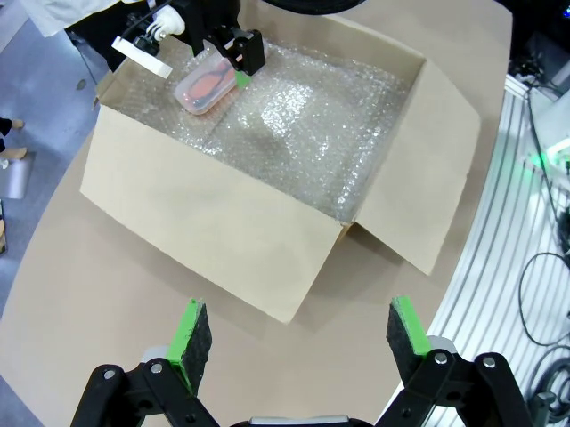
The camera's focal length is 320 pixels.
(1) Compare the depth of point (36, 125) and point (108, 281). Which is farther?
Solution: Point (36, 125).
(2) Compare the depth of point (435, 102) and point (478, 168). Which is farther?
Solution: Point (478, 168).
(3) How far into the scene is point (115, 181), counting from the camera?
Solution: 373 millimeters.
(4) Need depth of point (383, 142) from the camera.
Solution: 411 millimeters.
